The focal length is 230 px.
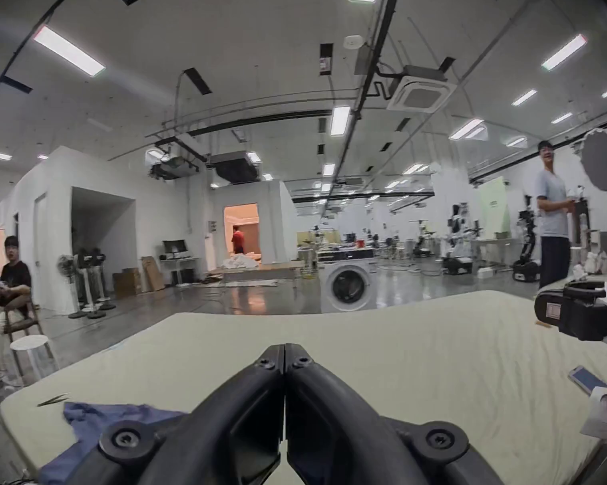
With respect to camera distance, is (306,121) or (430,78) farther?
(306,121)

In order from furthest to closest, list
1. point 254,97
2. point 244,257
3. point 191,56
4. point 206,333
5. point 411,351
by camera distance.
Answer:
point 254,97, point 191,56, point 244,257, point 206,333, point 411,351

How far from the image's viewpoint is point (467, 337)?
25.55 inches

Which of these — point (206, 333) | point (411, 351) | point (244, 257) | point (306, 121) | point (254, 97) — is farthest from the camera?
point (306, 121)

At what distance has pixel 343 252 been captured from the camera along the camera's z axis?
7.435 ft

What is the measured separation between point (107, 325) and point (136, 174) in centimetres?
409.7

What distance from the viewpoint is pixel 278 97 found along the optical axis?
19.109ft

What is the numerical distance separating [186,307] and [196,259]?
3281mm

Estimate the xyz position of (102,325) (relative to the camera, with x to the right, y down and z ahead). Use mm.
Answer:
(-2829, 1178, 2194)

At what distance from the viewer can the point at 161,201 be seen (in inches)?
219.73

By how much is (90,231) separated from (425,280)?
8.813 m

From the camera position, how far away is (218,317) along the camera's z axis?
1146 mm

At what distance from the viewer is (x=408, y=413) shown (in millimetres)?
371

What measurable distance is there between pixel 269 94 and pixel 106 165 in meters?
4.748

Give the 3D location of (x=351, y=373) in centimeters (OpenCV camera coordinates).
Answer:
(14.7, 37.7, 57.8)

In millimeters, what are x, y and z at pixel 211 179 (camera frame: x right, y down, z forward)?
(-3066, -2155, 7065)

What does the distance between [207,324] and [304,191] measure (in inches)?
339.22

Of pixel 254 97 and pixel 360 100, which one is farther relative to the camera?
pixel 254 97

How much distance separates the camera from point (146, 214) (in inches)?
194.39

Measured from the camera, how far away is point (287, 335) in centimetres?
88.7

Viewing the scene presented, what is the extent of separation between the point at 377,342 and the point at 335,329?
218mm

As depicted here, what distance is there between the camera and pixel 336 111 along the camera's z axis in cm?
396.4

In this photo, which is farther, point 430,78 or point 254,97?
point 254,97
